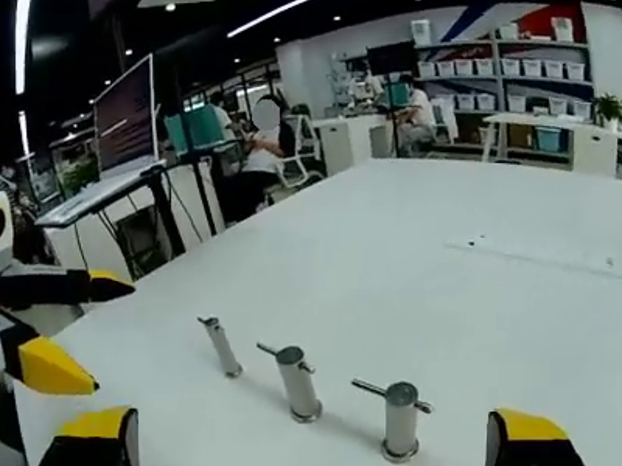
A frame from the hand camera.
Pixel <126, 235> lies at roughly 2.10 meters from the camera.
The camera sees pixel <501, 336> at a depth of 0.26 meters.
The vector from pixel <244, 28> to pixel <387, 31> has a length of 2.37 meters.
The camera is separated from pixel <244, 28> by 4.66 meters.
